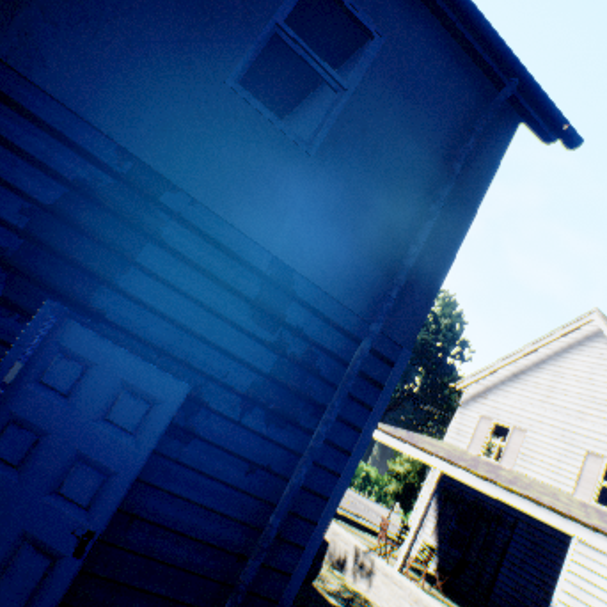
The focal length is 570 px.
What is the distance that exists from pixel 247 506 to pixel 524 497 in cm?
1197

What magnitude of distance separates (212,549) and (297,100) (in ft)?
36.3

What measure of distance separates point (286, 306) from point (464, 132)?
2.91m

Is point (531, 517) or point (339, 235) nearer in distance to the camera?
point (339, 235)

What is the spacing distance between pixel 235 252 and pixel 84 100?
5.48 ft

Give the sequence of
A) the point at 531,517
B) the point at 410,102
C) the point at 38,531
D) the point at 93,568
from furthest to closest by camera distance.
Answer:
the point at 531,517
the point at 410,102
the point at 93,568
the point at 38,531

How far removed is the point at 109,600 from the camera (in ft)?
15.9

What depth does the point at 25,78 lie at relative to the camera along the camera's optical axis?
4.14 m

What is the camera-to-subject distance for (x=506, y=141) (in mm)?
6481

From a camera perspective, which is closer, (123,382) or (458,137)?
(123,382)

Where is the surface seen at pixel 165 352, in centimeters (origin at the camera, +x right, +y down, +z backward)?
(-108, 35, -484)

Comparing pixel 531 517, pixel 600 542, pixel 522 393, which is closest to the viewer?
pixel 600 542

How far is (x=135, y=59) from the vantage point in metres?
4.46

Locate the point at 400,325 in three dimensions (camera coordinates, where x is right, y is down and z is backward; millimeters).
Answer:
(1033, 200, -5950)

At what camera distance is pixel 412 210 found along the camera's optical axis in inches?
232

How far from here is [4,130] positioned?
13.5 feet

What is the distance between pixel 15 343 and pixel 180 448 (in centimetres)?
151

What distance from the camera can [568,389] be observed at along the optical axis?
69.5 feet

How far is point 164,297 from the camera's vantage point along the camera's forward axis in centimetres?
478

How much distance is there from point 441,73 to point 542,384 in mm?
19055

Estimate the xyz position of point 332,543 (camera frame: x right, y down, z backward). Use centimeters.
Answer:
(97, 681, -1759)

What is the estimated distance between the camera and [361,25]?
5.42m
